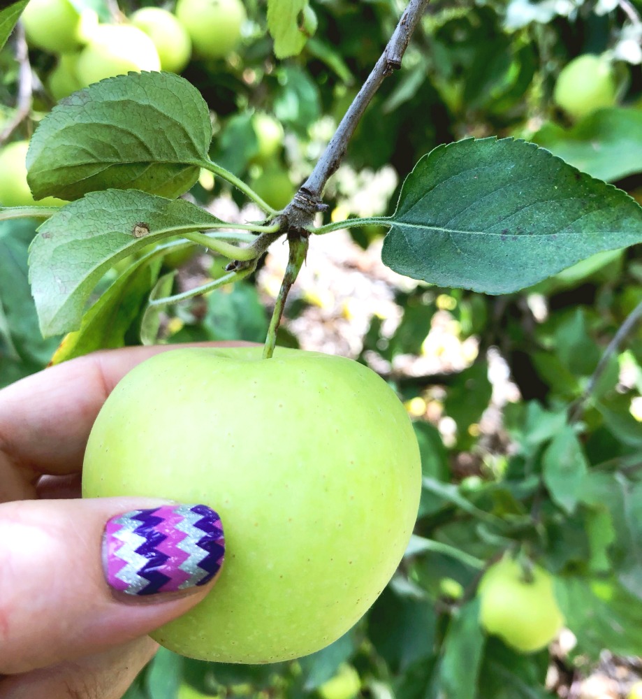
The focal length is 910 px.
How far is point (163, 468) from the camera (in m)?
0.188
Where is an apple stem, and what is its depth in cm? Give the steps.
Location: (287, 283)
Edges: (265, 358), (302, 230)
Size in pixels = sqrt((302 - 265)^2 + (358 - 230)^2) = 133 px
Real size: about 3.0 cm
Depth = focal length * real size / size in pixels = 910 * 3.0 / 133 = 20.5 cm
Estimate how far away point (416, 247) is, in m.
0.194
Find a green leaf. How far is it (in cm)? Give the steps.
Location: (98, 247)
Edges: (33, 291), (183, 199)
Size in pixels = sqrt((183 - 33)^2 + (291 - 199)^2) = 176 px
Real size: about 3.6 cm
Depth = focal length * real size / size in pixels = 910 * 3.6 / 176 = 18.6 cm
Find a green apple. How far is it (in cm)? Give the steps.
Location: (267, 488)
Edges: (163, 354), (365, 611)
Size in pixels = sqrt((365 - 163)^2 + (611 - 354)^2) = 327 px
Real size: about 6.9 cm
Depth = focal length * real size / size in pixels = 910 * 6.9 / 327 = 19.2 cm
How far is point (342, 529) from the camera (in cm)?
18.7
